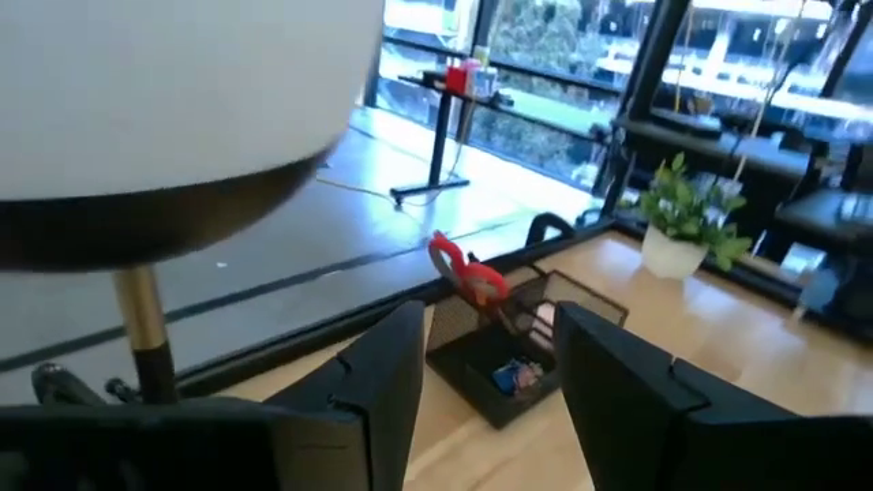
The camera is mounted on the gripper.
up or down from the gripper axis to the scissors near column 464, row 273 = down
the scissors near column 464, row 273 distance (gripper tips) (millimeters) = 231
